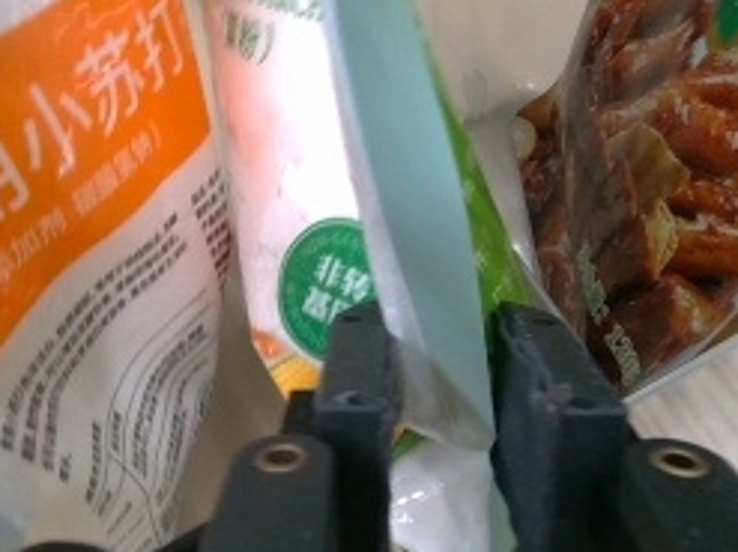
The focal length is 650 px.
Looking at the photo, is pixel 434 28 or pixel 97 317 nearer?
pixel 97 317

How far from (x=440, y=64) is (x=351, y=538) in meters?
0.194

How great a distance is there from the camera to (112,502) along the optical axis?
120 mm

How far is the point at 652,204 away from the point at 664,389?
86mm

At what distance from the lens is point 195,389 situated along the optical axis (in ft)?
0.486

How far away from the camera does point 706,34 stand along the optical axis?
12.4 cm

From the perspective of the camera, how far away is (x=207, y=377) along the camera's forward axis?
0.515 ft

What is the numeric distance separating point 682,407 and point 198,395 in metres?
0.141

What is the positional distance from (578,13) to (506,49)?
28 millimetres

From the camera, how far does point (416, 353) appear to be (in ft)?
0.312

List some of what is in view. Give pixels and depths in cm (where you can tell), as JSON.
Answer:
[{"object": "green-topped pouch", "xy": [413, 204]}, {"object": "dark green snack pouch", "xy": [670, 141], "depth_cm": 12.9}]

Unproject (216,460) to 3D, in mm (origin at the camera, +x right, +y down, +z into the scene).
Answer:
(-48, 58, 201)

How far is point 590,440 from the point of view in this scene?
0.072m

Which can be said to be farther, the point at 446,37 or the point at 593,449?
the point at 446,37

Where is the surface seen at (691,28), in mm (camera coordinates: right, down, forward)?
(64, -49, 129)

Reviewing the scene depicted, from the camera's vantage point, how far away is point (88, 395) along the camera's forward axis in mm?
115

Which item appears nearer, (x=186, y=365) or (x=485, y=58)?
(x=186, y=365)

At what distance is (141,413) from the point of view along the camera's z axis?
0.425 feet
